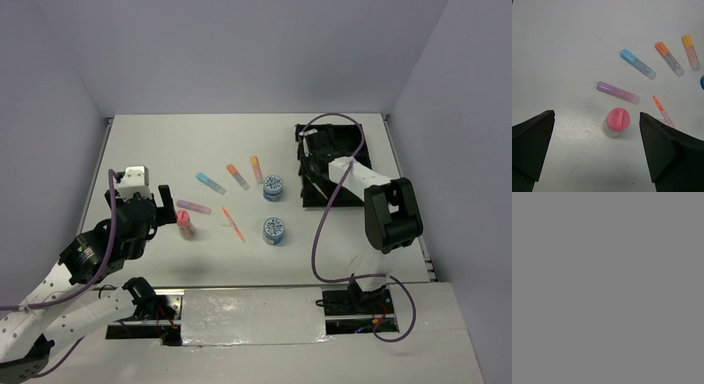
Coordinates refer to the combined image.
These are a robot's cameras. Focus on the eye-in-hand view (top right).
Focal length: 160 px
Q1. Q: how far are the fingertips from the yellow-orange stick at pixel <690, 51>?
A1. 43.8 cm.

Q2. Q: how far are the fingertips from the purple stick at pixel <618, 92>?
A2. 26.9 cm.

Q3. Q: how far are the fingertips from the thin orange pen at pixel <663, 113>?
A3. 30.9 cm.

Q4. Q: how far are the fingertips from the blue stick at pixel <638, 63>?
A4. 32.9 cm.

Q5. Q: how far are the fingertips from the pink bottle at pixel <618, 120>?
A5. 13.1 cm.

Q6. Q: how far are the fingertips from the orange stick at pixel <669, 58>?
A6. 38.4 cm.

